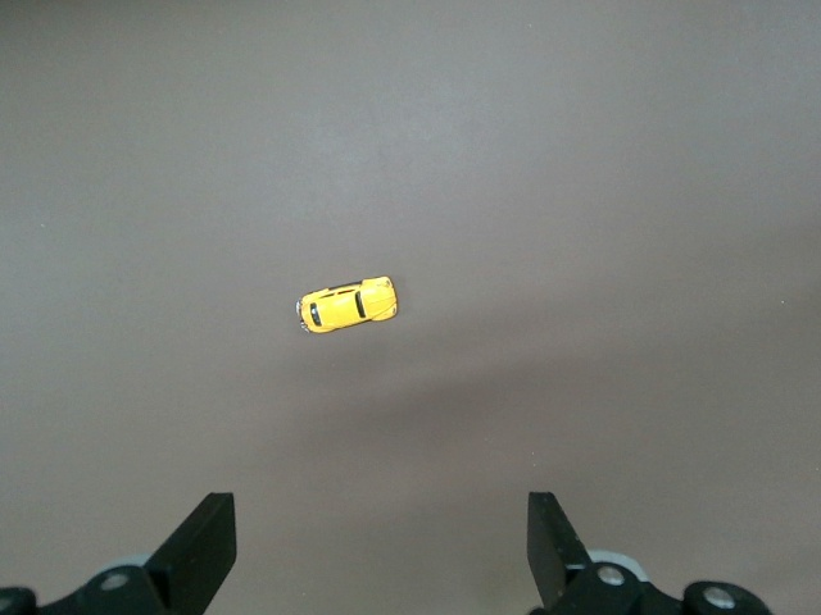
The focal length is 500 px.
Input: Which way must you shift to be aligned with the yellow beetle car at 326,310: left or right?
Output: Looks like left.
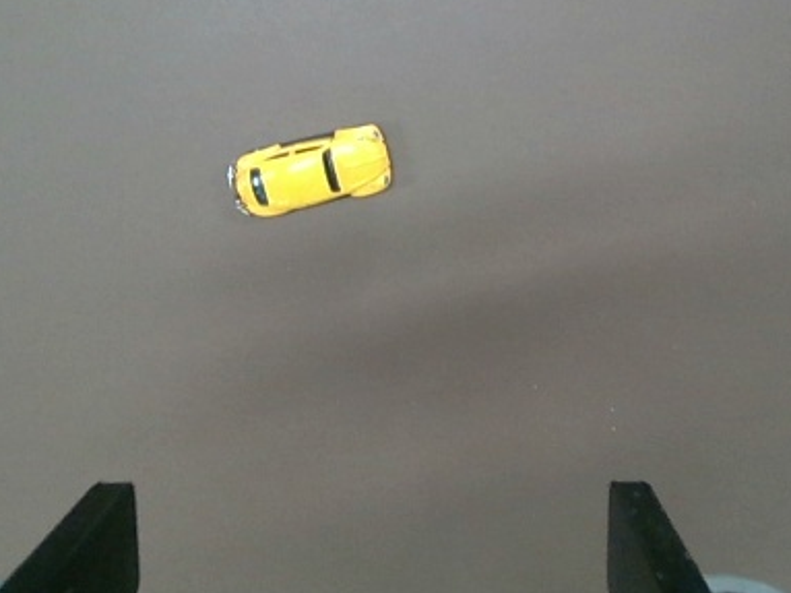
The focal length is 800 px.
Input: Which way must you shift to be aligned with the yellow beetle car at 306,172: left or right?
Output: Looks like left.
